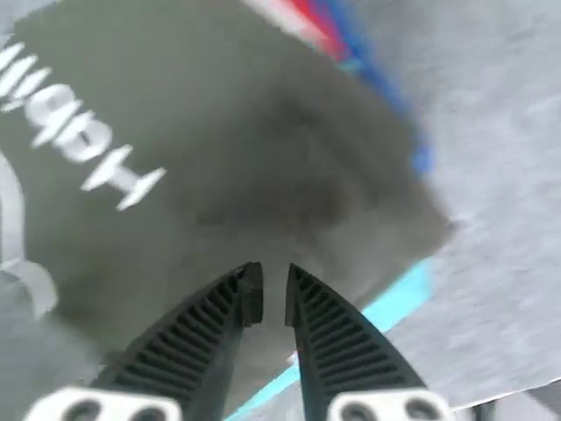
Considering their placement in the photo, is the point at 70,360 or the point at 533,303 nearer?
the point at 70,360

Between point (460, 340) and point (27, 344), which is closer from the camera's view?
point (27, 344)

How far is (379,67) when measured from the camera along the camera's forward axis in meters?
0.228

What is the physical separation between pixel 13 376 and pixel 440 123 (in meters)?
0.292

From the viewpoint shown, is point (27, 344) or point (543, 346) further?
point (543, 346)

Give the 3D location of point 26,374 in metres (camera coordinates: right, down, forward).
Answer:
(-0.151, 0.094, 0.227)

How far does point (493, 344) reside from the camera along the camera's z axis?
11.25 inches

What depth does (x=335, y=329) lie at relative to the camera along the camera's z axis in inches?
3.93

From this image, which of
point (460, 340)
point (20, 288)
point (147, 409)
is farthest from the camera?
point (460, 340)

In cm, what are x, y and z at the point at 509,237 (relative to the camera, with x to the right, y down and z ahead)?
(15.0, 1.8, 26.9)

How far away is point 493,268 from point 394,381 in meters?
0.221

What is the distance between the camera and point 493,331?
0.929ft

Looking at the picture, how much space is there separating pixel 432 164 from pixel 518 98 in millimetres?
69

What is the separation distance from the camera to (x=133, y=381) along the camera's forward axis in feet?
0.267

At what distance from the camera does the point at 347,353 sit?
0.303 feet

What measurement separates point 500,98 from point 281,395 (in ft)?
0.774

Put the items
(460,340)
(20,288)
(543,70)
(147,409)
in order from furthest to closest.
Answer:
(460,340) → (543,70) → (20,288) → (147,409)

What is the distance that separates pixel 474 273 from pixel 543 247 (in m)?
0.054

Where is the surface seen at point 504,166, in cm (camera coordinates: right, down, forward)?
(14.0, -2.9, 25.7)

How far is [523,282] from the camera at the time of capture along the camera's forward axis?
279 mm

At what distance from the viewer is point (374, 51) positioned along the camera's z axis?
0.226 m

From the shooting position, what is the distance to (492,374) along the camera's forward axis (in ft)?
0.957

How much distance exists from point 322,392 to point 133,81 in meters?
0.153
